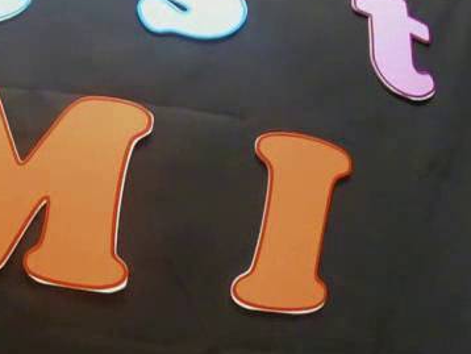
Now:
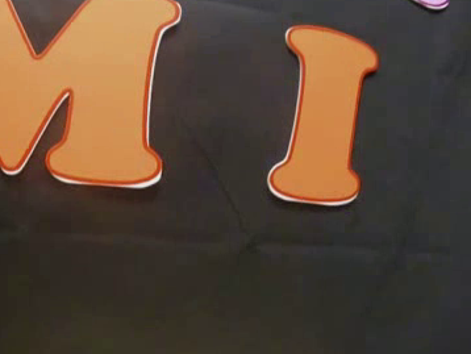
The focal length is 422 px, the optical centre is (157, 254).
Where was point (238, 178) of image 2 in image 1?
[203, 286]
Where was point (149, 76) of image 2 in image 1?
[119, 188]
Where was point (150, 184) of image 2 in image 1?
[117, 290]
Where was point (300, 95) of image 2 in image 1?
[267, 205]
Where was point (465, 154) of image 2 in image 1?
[444, 252]
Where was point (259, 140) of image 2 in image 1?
[225, 249]
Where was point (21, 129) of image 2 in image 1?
[3, 230]
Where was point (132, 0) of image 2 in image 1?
[108, 110]
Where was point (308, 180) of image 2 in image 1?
[272, 291]
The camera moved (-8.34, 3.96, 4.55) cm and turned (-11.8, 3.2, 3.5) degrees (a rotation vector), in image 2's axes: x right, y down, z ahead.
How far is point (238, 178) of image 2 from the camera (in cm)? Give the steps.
Same point in image 1: (203, 286)
Lens distortion: too large to triangulate
Estimated depth ≈ 56.4 cm
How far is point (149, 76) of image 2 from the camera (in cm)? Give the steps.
Same point in image 1: (119, 188)
Lens distortion: too large to triangulate
Estimated depth ≈ 50.8 cm
